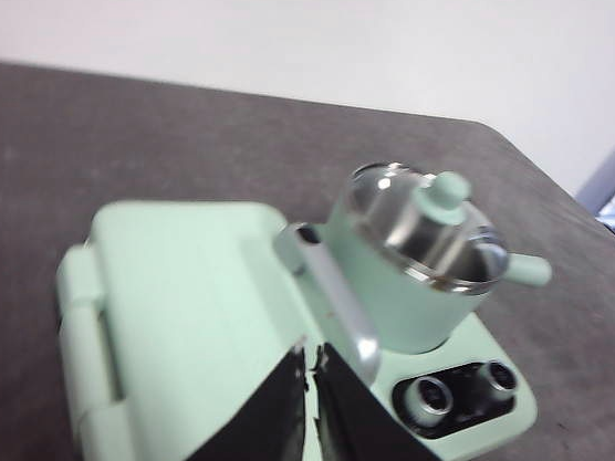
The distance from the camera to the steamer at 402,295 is 38.7 centimetres.
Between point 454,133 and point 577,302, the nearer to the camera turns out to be point 577,302.
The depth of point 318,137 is 80.7 centimetres.
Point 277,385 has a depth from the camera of 9.8 centimetres.
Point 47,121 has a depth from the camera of 58.7 centimetres.
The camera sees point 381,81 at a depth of 94.6 centimetres.
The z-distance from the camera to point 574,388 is 56.9 centimetres.
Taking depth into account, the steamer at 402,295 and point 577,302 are 45.5 centimetres apart.
